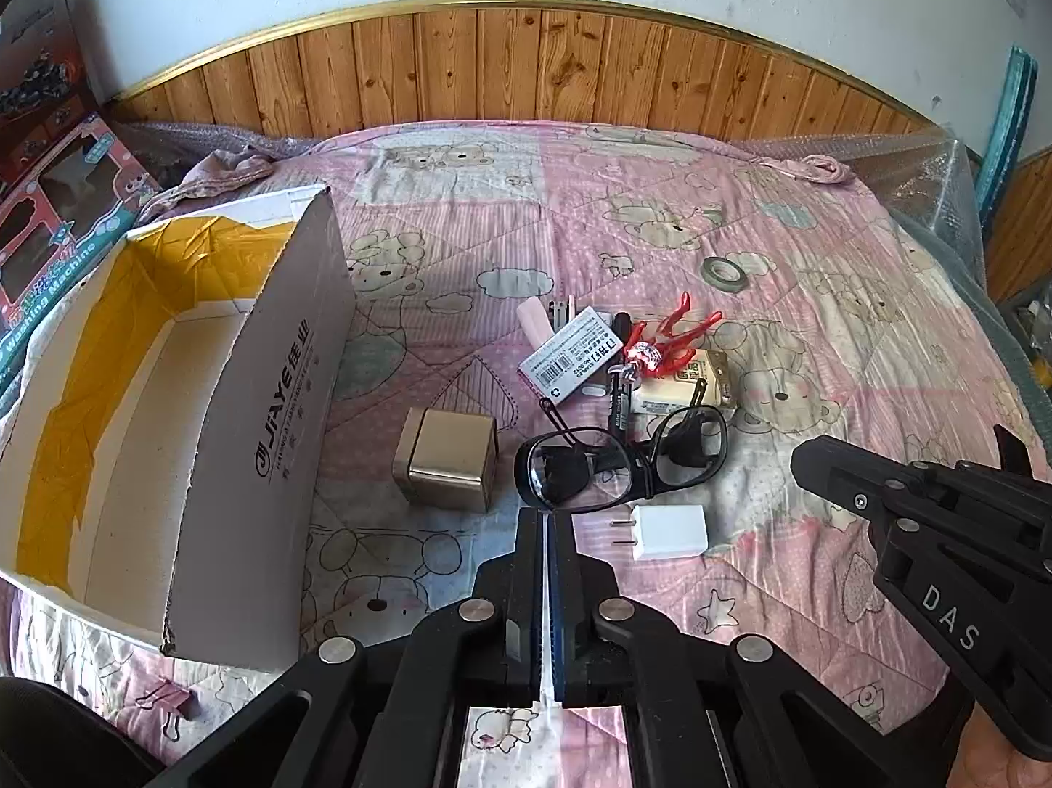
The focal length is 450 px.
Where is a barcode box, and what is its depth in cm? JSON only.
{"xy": [573, 353], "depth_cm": 30.9}
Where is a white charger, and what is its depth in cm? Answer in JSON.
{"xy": [669, 531], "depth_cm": 25.1}
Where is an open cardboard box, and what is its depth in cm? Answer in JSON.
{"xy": [266, 421], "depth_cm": 20.1}
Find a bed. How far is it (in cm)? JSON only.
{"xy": [796, 638], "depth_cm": 22.3}
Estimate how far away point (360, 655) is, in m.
0.062
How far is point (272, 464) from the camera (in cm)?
20.6
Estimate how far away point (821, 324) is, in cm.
39.4
